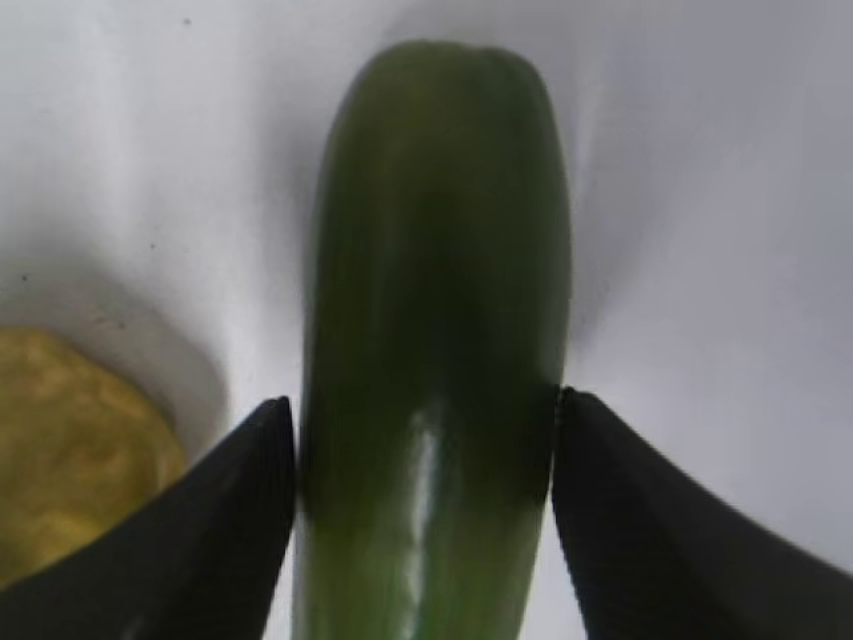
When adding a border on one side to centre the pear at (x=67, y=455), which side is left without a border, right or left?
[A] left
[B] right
B
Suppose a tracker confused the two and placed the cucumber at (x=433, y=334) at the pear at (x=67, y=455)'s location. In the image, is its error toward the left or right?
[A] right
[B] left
B
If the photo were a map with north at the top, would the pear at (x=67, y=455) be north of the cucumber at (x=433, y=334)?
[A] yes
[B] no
B
